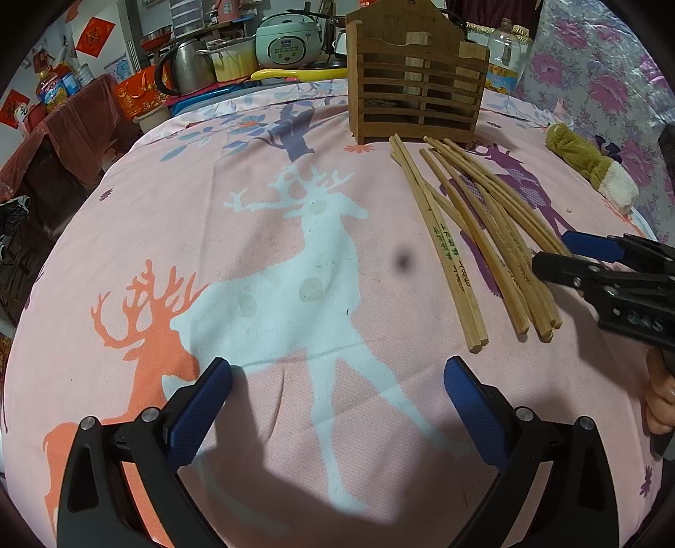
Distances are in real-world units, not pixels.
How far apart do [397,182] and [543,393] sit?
0.18m

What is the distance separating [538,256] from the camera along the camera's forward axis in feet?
0.44

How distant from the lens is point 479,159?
23.2 centimetres

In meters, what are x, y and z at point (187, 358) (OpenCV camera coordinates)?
(-0.076, 0.036, 0.111)

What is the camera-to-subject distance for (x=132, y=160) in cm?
27.9

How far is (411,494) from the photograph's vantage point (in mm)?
78

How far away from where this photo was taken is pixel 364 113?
0.708ft

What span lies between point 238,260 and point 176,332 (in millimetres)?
57

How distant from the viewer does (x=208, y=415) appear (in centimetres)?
8.2

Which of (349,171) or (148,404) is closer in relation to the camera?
(148,404)

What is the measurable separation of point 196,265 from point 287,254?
6.0 centimetres

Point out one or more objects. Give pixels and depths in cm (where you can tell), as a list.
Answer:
- rice cooker [289,40]
- pink deer-print cloth [252,210]: 17.3 cm
- slatted wooden holder [417,80]: 18.9 cm
- oil bottle [504,55]
- kettle [185,68]

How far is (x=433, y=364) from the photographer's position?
0.367 feet

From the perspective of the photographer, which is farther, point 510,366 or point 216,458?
point 510,366

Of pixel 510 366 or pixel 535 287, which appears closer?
pixel 510 366

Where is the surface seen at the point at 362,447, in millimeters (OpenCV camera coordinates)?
(10, 65, 91)

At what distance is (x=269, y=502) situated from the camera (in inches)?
2.96

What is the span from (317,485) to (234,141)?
325mm
